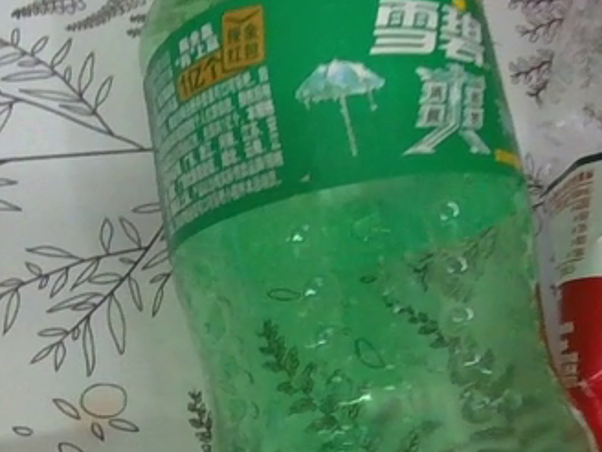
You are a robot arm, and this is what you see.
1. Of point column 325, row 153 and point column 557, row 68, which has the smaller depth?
point column 325, row 153
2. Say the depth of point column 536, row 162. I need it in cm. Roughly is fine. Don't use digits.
eighteen centimetres
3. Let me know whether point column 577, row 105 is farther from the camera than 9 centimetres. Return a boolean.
true
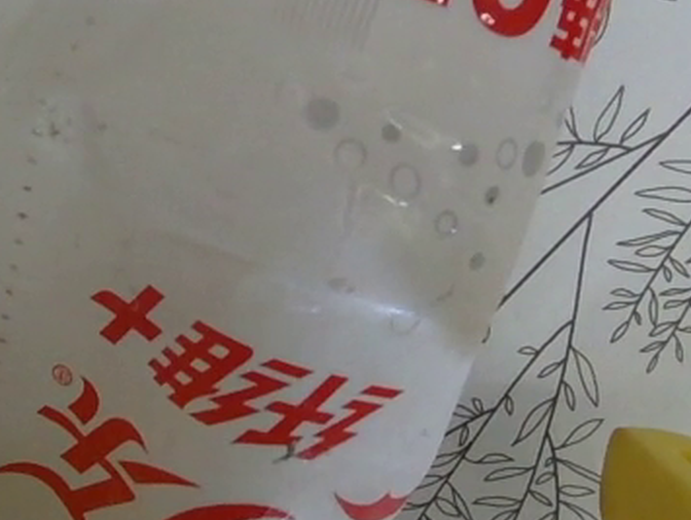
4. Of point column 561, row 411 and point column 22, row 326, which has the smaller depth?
point column 22, row 326
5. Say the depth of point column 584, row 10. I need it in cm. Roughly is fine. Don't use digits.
eight centimetres
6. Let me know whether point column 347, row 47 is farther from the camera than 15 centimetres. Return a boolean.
false
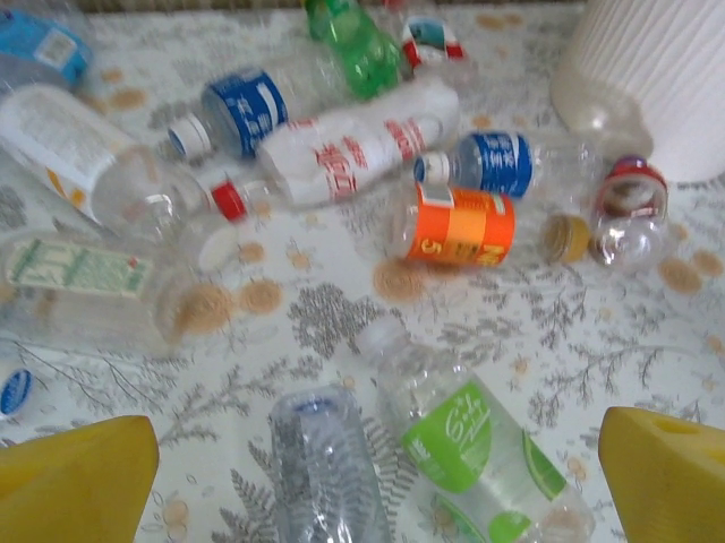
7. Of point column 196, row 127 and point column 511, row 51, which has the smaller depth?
point column 196, row 127
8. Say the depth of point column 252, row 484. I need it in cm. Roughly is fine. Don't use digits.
twenty-six centimetres
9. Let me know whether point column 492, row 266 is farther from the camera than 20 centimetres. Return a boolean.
true
